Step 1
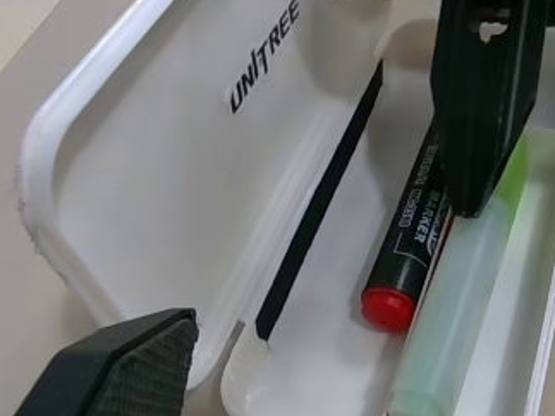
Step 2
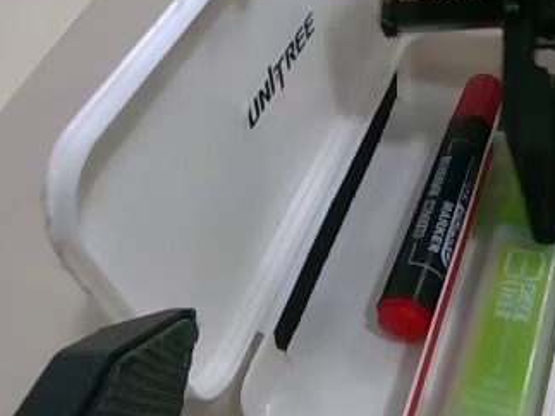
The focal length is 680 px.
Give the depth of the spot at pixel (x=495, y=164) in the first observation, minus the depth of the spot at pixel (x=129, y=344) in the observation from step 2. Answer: 10.4 centimeters
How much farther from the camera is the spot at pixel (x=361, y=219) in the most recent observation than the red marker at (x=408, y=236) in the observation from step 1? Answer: 3.8 centimeters
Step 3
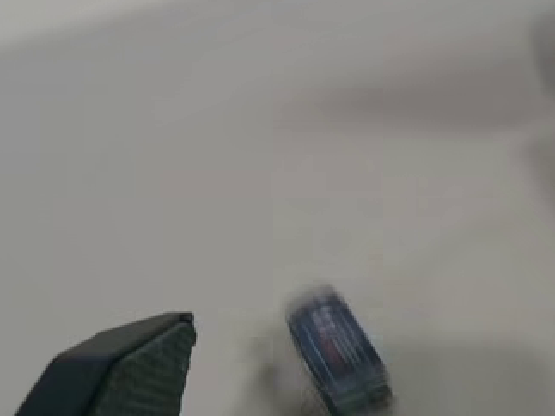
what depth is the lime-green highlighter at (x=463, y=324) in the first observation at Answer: 18.1 centimeters
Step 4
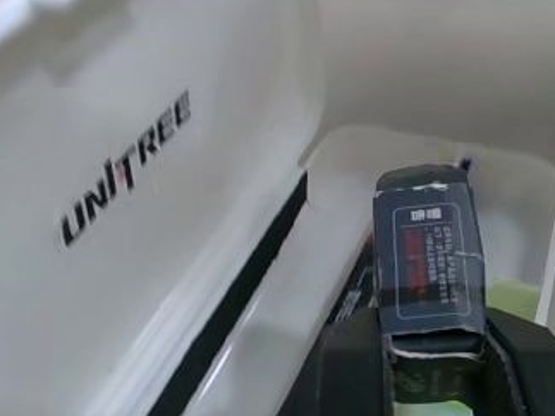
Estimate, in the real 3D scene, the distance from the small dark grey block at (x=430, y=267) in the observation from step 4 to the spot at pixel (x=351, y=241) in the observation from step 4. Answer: 10.9 centimeters
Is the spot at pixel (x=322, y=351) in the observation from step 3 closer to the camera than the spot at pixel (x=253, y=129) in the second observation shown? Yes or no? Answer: yes
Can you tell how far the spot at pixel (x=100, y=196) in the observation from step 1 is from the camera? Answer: 14.6 centimeters
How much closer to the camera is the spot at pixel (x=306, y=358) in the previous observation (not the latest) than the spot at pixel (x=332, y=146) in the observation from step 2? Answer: 10.1 centimeters
